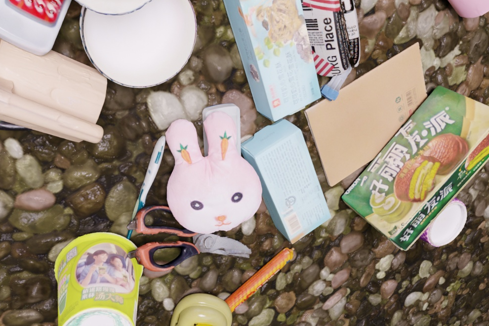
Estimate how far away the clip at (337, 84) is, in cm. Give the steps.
Endpoints: (350, 66), (331, 100)
Physical size ≈ 5.5 cm
Apparent size = sqrt((350 - 331)^2 + (100 - 66)^2) = 39 px
Focal length ≈ 450 px
Distance from the camera = focal length * physical size / apparent size = 450 * 5.5 / 39 = 63.5 cm
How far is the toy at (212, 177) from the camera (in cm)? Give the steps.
Endpoints: (212, 112), (212, 233)
Physical size ≈ 15.3 cm
Apparent size = 233 - 112 = 121 px
Distance from the camera = focal length * physical size / apparent size = 450 * 15.3 / 121 = 56.9 cm
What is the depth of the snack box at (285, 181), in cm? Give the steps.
Endpoints: (264, 127), (312, 231)
Physical size ≈ 16.3 cm
Apparent size = sqrt((312 - 264)^2 + (231 - 127)^2) = 115 px
Distance from the camera = focal length * physical size / apparent size = 450 * 16.3 / 115 = 63.8 cm
